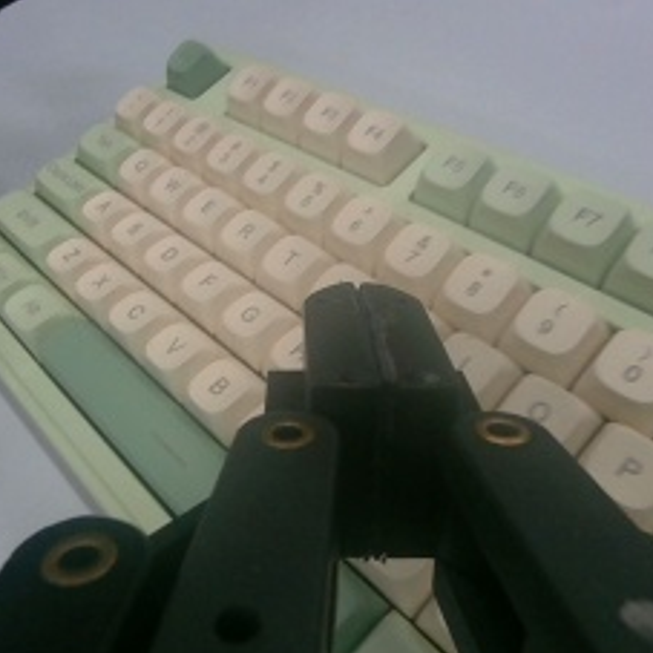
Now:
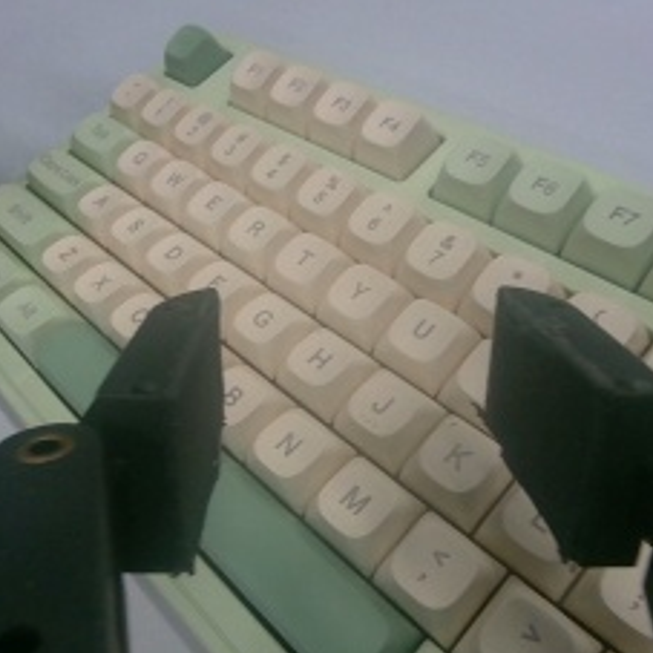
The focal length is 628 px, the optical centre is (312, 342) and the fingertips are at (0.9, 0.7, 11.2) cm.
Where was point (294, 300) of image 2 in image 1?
[280, 297]
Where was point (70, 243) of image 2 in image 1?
[73, 245]
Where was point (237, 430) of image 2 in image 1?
[221, 416]
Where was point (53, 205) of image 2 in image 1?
[58, 210]
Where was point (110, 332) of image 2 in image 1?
[108, 327]
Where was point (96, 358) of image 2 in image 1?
[96, 351]
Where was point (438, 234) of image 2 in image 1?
[415, 235]
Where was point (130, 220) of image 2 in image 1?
[130, 223]
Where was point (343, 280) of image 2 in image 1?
[325, 278]
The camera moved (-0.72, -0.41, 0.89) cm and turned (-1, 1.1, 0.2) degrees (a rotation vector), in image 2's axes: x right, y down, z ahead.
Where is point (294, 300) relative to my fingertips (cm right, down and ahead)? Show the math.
In image 1: (280, 297)
Lens distortion: small
Corrected for the turn = (280, 297) rotated by (1, -1.1, -0.2) degrees = (268, 286)
Shift in x = 268 - 294 = -26 px
Pixels from centre = 268 - 312 = -44 px
Depth = (focal length × move right - pixels from centre × move ahead) / shift = (628 × (-0.72) - (-44) × 0.89) / (-26) = (-452.16 - (-39.16)) / (-26) = -413 / (-26) = 15.9 cm
Right of the camera = (x - centre x) × depth / focal length = (294 - 312) × 15.9 / 628 = -0.5 cm
Down from the camera = (y - centre y) × depth / focal length = (300 - 342) × 15.9 / 628 = -1.1 cm
From the fingertips = (right, down, depth) - fingertips = (-0.5, -1.1, 15.9) - (0.9, 0.7, 11.2) = (-1.4, -1.8, 4.7) cm
Would the fingertips close on that exact spot? no
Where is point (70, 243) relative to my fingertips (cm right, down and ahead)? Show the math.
In image 1: (73, 245)
Lens distortion: small
Corrected for the turn = (73, 245) rotated by (1, -1.1, -0.2) degrees = (58, 234)
Shift in x = 58 - 70 = -12 px
Pixels from centre = 58 - 312 = -254 px
Depth = (focal length × move right - pixels from centre × move ahead) / shift = (628 × (-0.72) - (-254) × 0.89) / (-12) = (-452.16 - (-226.06)) / (-12) = -226.1 / (-12) = 18.8 cm
Right of the camera = (x - centre x) × depth / focal length = (70 - 312) × 18.8 / 628 = -7.2 cm
Down from the camera = (y - centre y) × depth / focal length = (243 - 342) × 18.8 / 628 = -3.0 cm
From the fingertips = (right, down, depth) - fingertips = (-7.2, -3.0, 18.8) - (0.9, 0.7, 11.2) = (-8.1, -3.7, 7.6) cm
Would the fingertips close on that exact spot? no
